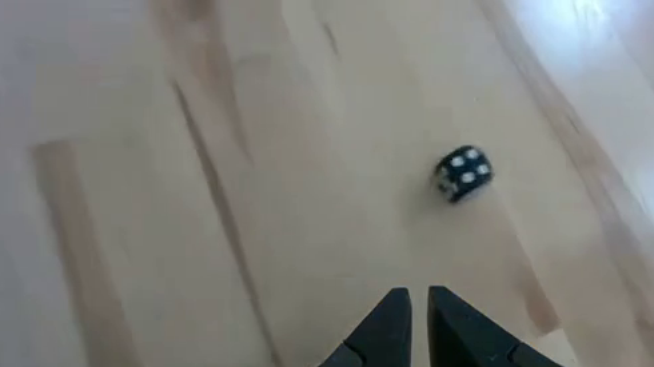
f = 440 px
I'd like to know the width of the small black white-pipped die. Tell me briefly. Approximately 0.018 metres.
Along the viewing direction, how far away is the small black white-pipped die? Tell me briefly. That's 0.135 metres.
